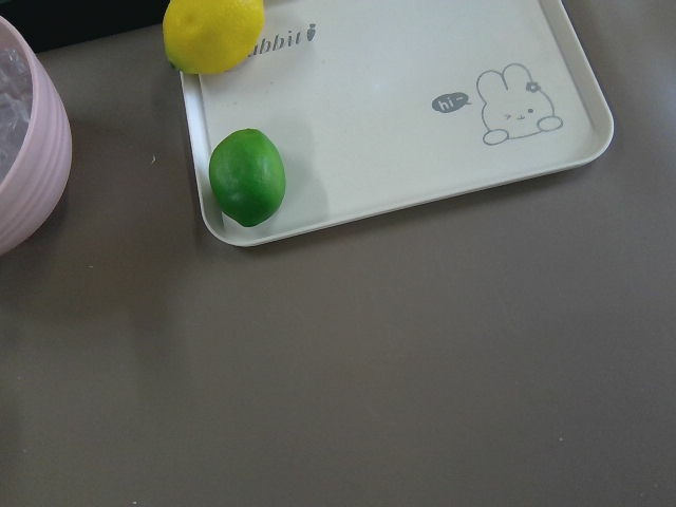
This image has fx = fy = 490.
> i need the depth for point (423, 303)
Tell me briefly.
Point (423, 303) is at a depth of 346 mm.
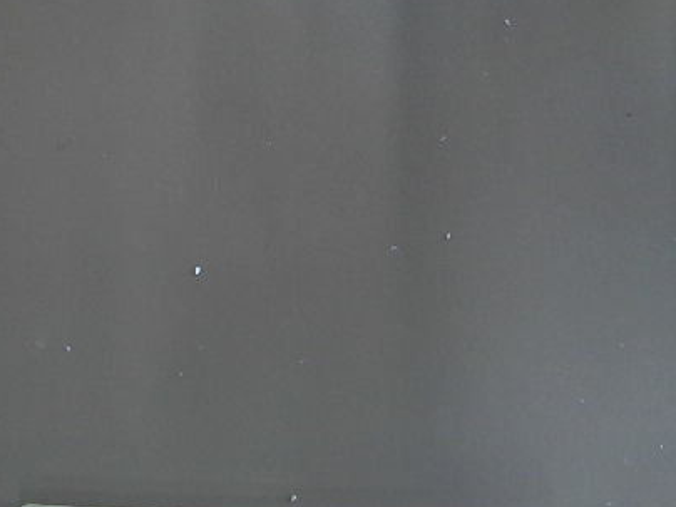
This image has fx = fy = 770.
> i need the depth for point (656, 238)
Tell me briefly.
Point (656, 238) is at a depth of 325 mm.
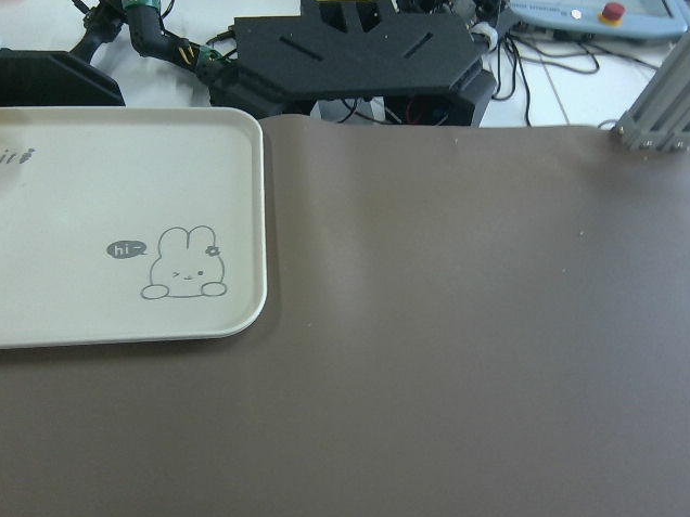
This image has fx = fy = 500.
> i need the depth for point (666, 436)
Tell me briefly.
Point (666, 436) is at a depth of 341 mm.
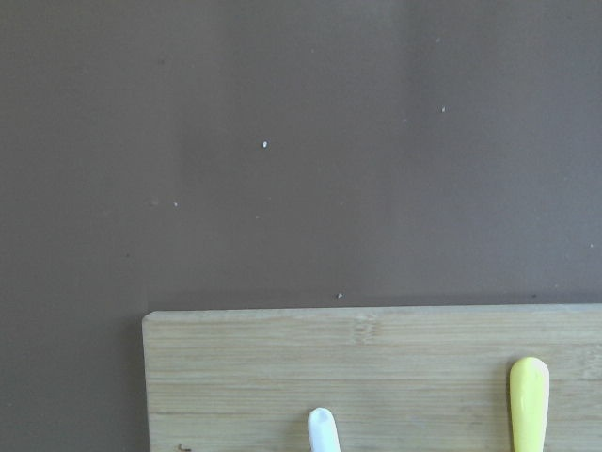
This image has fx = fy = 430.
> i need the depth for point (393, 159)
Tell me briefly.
Point (393, 159) is at a depth of 275 mm.
